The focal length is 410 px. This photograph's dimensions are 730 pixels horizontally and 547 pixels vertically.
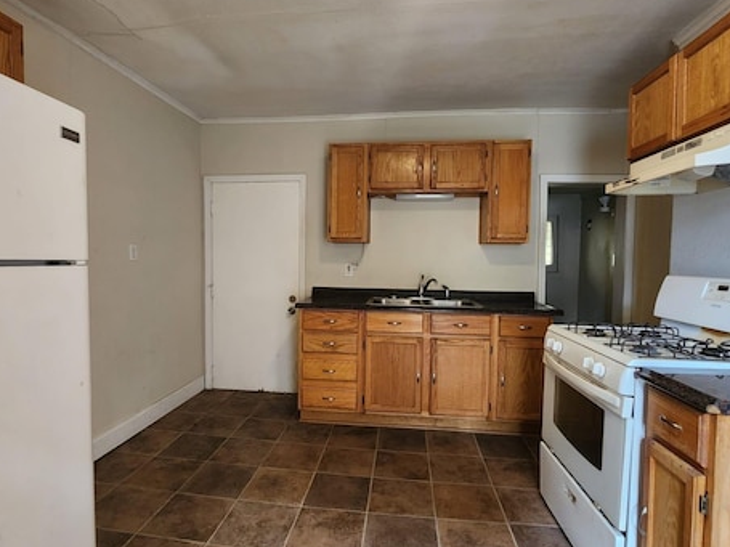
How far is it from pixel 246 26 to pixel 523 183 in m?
2.21

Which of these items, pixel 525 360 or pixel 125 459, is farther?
pixel 525 360

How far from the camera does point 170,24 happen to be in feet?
7.09

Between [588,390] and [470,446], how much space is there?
1350 millimetres

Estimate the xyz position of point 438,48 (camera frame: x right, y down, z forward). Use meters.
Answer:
(0.42, -1.30, 2.42)

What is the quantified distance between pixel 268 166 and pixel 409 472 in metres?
2.72

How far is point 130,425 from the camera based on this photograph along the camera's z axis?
105 inches

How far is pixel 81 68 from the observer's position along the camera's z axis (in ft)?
7.59

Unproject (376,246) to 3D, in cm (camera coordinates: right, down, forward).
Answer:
(9, -23, 358)

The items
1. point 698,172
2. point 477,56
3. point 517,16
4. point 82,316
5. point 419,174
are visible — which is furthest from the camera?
point 419,174

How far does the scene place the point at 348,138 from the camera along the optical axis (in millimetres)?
3565

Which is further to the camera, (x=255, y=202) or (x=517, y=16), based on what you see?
(x=255, y=202)

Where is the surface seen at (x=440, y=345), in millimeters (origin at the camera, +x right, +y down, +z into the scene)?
(542, 534, 2992)

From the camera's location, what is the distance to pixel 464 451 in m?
2.71

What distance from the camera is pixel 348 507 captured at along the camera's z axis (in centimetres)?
203

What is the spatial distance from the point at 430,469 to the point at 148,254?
7.97 feet

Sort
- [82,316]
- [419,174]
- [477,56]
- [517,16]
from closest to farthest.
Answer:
[82,316] → [517,16] → [477,56] → [419,174]

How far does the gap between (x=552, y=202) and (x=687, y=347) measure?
448 centimetres

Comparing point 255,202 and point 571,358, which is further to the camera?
point 255,202

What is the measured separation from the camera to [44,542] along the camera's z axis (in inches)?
44.2

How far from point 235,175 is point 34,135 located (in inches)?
103

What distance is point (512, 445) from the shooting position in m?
2.82

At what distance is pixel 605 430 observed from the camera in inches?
61.2
